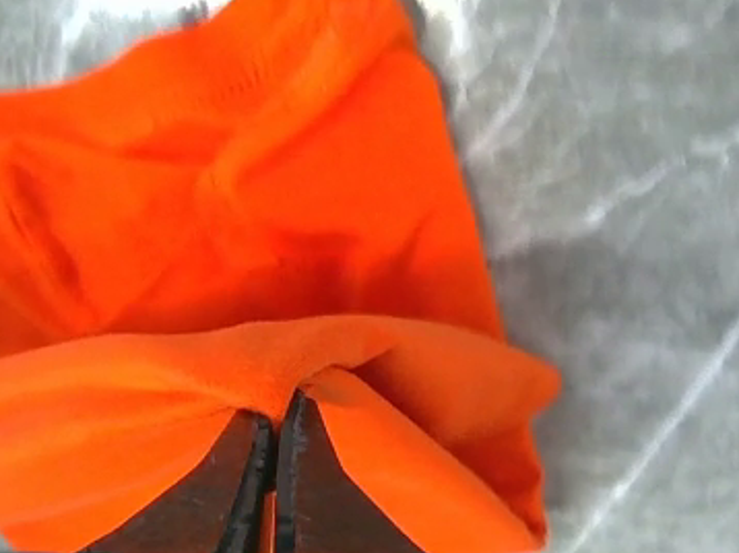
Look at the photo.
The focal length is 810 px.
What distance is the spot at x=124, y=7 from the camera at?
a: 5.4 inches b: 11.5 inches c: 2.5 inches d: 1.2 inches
b
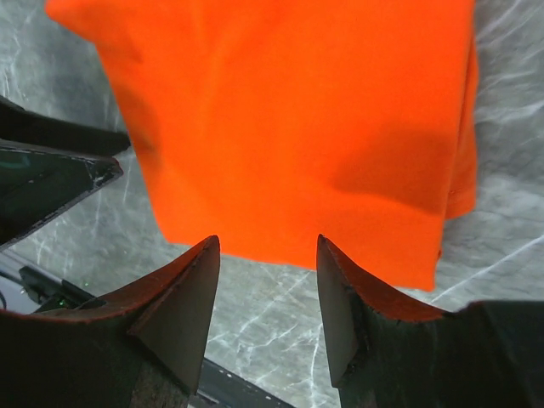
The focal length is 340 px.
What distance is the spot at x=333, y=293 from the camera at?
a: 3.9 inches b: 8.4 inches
a
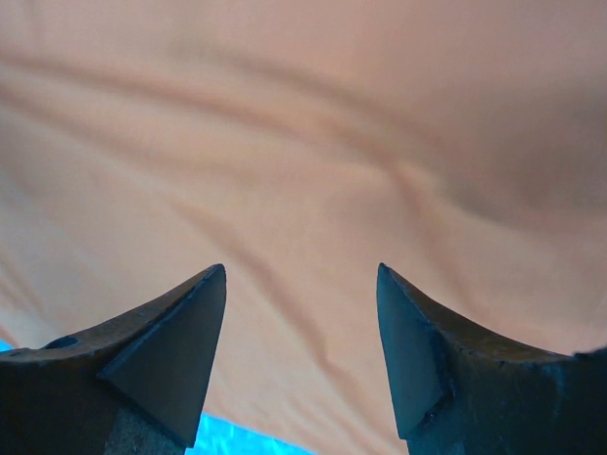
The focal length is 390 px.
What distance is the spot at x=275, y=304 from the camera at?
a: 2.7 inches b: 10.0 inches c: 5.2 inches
b
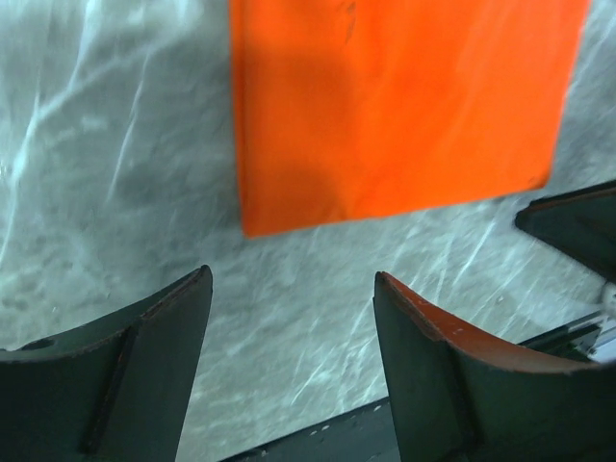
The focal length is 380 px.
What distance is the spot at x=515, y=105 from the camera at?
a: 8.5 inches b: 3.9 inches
a
